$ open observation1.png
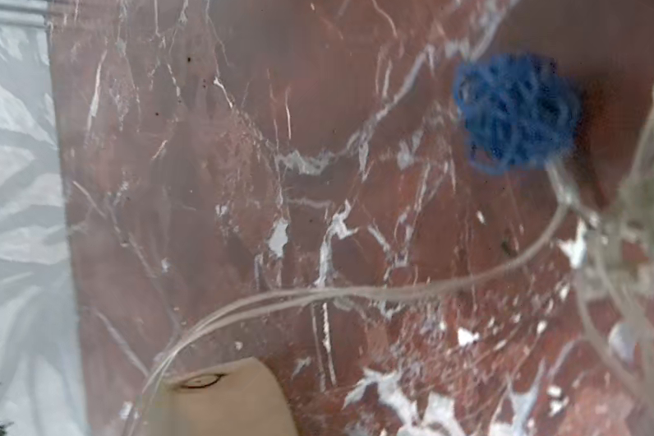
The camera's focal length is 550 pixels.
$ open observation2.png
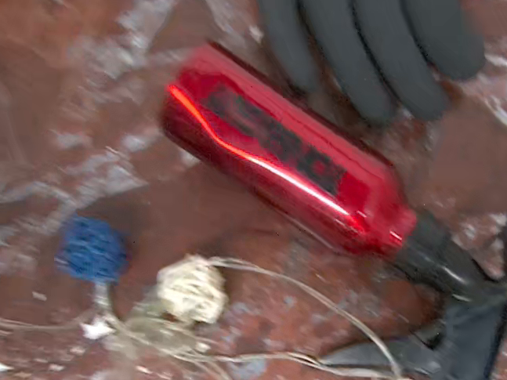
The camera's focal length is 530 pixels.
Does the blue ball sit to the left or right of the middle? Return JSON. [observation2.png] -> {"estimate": "left"}
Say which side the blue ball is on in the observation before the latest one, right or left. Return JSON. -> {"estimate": "right"}
